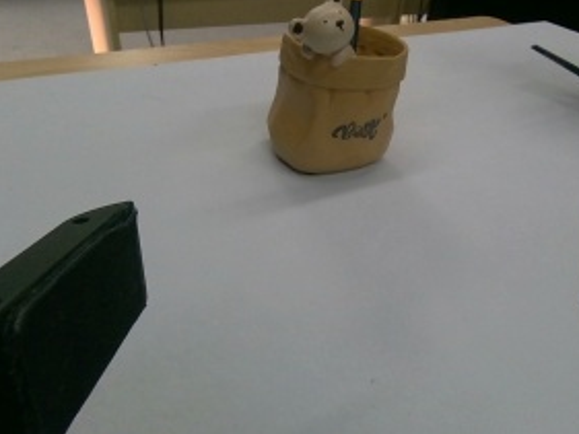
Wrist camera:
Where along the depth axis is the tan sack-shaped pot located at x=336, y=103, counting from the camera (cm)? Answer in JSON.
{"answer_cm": 25.8}

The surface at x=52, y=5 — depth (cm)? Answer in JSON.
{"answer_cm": 274.2}

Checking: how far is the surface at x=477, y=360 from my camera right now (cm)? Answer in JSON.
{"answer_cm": 18.8}

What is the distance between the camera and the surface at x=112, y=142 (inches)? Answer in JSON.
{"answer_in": 11.9}

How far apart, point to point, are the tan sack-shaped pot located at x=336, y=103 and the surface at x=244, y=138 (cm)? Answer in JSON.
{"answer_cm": 8.6}

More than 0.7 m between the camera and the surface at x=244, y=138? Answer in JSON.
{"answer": false}

